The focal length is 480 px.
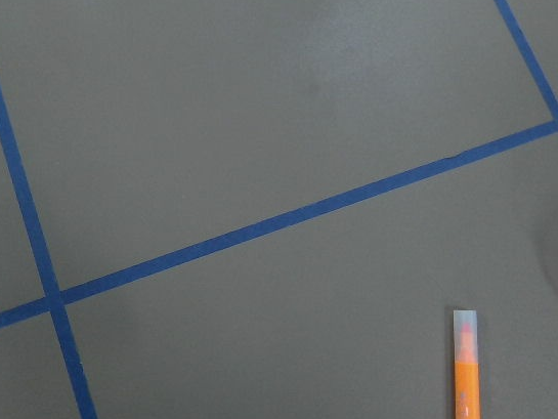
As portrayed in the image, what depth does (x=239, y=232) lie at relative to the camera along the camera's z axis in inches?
13.54

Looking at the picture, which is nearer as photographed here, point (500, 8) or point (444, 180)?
point (444, 180)

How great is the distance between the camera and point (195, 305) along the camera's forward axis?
0.33 meters

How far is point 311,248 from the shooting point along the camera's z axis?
345 mm

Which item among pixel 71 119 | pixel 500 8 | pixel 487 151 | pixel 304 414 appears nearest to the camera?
pixel 304 414

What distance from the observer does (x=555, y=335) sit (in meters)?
0.35

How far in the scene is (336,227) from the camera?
0.35 metres

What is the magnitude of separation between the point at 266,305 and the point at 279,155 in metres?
0.11

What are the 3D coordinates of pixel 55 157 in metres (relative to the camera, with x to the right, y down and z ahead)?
(-0.162, -0.038, 0.340)

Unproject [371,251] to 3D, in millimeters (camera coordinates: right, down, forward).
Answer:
(67, 31, 349)

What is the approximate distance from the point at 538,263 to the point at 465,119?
0.12m

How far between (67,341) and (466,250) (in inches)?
11.48

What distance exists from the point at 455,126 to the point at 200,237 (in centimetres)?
21.3

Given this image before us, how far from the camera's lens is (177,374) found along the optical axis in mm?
320

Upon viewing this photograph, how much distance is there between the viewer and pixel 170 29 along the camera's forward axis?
0.37m

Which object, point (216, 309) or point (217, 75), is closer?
point (216, 309)

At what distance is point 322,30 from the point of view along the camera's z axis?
37.9 cm

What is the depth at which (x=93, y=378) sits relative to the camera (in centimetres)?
31.5

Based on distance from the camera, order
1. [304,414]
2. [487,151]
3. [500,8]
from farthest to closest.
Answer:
[500,8] > [487,151] > [304,414]

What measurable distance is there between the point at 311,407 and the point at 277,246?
0.11 metres

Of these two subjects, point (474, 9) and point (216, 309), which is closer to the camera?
point (216, 309)

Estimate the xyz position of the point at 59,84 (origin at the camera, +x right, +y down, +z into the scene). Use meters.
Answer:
(-0.163, -0.093, 0.351)

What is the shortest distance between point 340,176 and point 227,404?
181mm
